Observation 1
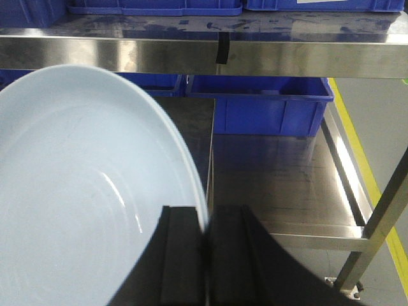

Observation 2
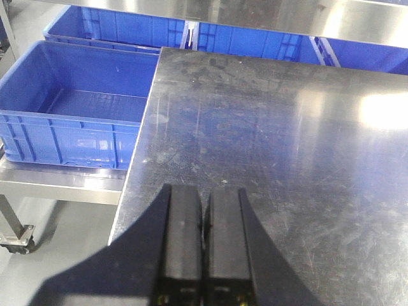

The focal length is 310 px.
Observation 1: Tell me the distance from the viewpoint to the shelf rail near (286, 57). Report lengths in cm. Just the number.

49.9

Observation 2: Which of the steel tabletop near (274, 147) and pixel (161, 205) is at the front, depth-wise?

pixel (161, 205)

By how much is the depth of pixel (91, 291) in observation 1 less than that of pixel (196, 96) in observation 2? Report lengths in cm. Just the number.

25.7

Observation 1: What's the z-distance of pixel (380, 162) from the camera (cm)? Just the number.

151.3

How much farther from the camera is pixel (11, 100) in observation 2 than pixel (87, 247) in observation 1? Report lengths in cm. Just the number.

64.6

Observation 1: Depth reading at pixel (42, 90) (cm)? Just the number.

17.3

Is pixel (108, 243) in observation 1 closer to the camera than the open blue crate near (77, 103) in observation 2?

yes

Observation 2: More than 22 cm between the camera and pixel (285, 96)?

yes

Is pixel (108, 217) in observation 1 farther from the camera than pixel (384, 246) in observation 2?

no

